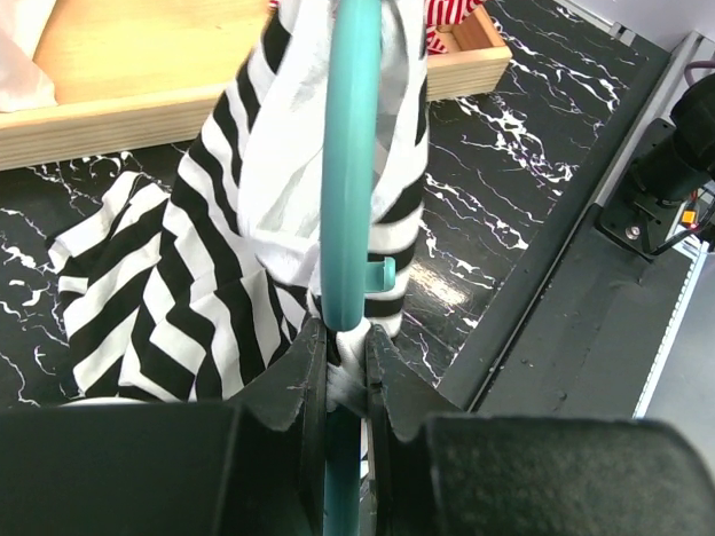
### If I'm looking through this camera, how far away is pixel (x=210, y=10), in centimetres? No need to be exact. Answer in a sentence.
From the lens, pixel (x=210, y=10) is about 51 cm away.

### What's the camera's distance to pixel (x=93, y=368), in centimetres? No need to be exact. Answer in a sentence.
The estimated depth of pixel (x=93, y=368) from the camera is 32 cm.

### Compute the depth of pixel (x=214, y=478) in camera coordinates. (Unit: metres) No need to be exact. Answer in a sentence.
The camera is separated from pixel (x=214, y=478) by 0.04 m.

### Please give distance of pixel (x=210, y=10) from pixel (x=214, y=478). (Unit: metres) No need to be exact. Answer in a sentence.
Measured in 3D, the distance from pixel (x=210, y=10) to pixel (x=214, y=478) is 0.58 m.

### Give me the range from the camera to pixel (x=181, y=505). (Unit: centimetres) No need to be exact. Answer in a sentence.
Pixel (x=181, y=505) has a depth from the camera of 3 cm.

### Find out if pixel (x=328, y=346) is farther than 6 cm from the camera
Yes.

